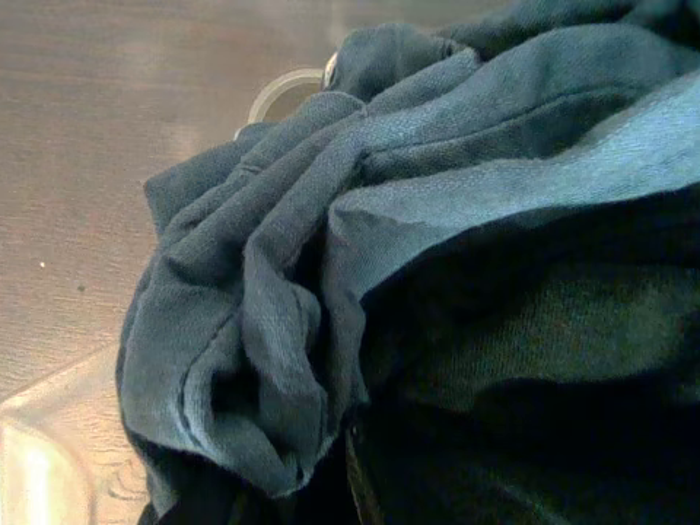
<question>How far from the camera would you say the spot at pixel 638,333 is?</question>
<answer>approximately 8.9 centimeters</answer>
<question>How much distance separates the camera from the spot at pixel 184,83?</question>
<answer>approximately 16.0 centimeters</answer>
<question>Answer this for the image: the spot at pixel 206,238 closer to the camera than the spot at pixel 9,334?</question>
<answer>yep</answer>
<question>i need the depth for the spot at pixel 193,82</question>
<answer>approximately 16.0 centimeters</answer>
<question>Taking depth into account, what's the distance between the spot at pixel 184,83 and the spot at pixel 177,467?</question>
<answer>approximately 13.2 centimeters</answer>
